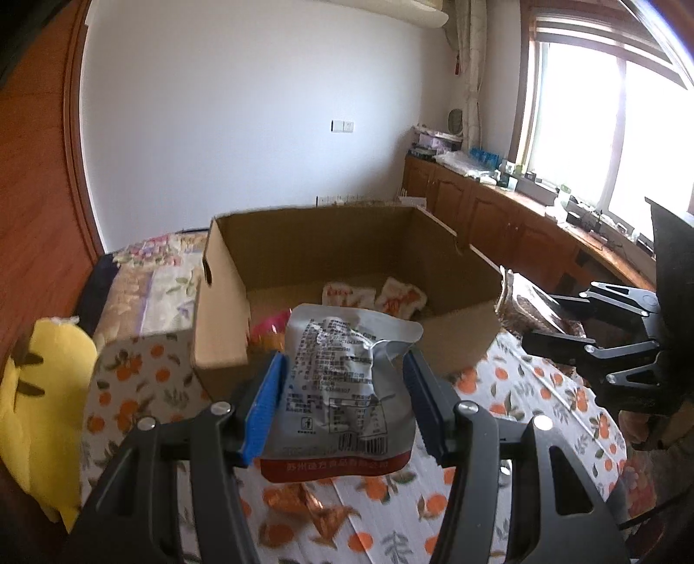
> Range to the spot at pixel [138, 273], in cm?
It's roughly 74.5 centimeters from the lens.
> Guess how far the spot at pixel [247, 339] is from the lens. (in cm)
That's 29.4 centimeters.
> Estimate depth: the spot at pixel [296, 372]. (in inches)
About 4.2 inches from the camera.
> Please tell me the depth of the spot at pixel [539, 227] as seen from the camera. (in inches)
Close to 43.4 inches.
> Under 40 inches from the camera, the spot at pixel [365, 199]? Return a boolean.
false
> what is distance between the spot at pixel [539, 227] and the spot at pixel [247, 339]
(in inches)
Roughly 56.9 inches in a straight line.
